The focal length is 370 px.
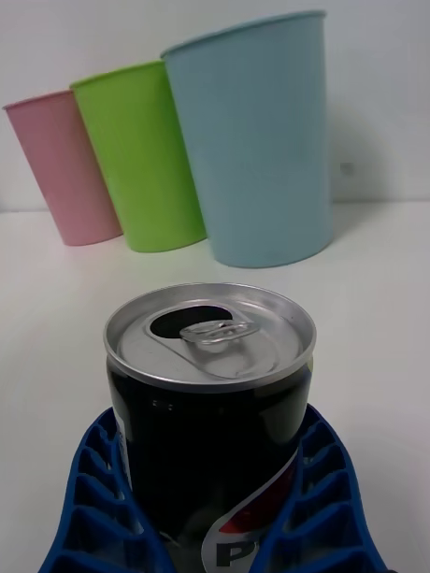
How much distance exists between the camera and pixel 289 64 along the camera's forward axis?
1.010ft

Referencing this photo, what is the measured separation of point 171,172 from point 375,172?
0.272 meters

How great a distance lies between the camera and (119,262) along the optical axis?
49.9cm

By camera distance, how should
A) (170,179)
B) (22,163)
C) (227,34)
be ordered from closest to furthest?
1. (227,34)
2. (170,179)
3. (22,163)

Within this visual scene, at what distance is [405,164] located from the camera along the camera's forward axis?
1.546ft

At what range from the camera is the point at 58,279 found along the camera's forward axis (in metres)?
0.487

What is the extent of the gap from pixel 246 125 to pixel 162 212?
0.180 m

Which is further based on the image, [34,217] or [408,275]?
[34,217]

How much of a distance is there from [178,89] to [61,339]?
0.263 m

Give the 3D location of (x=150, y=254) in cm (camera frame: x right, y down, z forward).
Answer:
(-8.7, -4.3, 50.1)

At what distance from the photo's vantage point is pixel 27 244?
2.215 feet

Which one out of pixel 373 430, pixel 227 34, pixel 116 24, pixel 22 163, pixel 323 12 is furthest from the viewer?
pixel 22 163

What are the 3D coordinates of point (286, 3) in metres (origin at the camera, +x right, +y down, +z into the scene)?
(0.088, -0.350, 0.448)

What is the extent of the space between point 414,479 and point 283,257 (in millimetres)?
250

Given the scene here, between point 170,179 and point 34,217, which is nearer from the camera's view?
point 170,179

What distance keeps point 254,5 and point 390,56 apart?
0.183 meters

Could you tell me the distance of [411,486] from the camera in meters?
0.171

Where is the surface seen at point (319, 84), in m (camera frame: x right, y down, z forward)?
(0.096, -0.185, 0.335)

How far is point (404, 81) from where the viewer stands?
0.430 m

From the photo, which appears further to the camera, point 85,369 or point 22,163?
point 22,163

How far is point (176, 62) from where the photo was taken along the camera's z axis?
0.326 m

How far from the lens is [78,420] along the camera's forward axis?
0.823 feet

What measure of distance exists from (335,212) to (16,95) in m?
0.699
